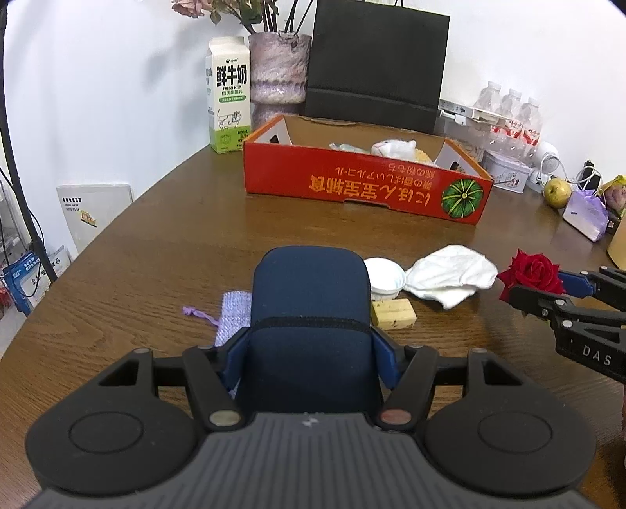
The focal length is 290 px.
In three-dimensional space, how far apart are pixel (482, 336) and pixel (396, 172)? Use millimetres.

Roughly 209mm.

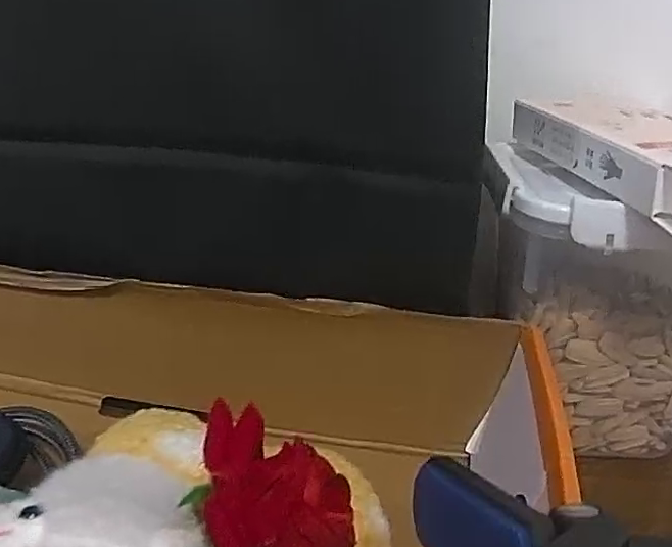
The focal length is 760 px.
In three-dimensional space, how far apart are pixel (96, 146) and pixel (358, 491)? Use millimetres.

Roughly 186mm.

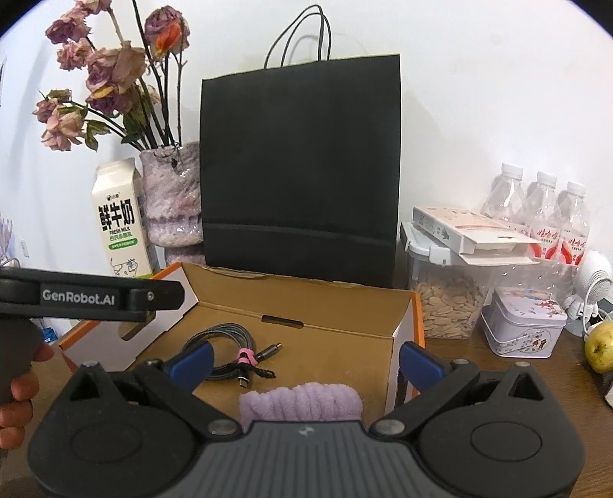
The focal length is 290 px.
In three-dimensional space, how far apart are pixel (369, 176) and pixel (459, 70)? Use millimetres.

Roughly 230mm.

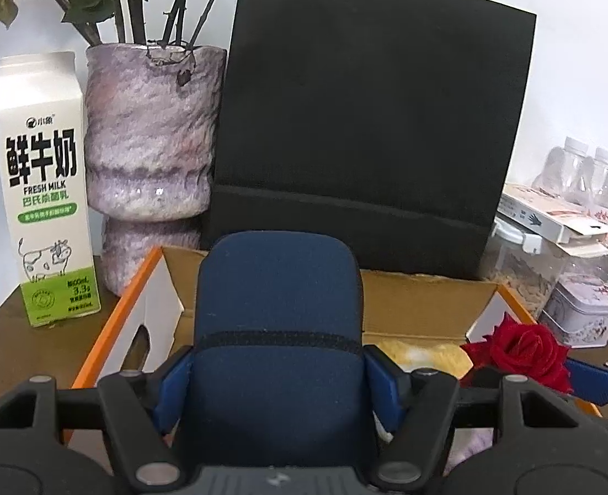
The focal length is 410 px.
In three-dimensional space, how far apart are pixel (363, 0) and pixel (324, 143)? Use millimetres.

Roughly 121mm.

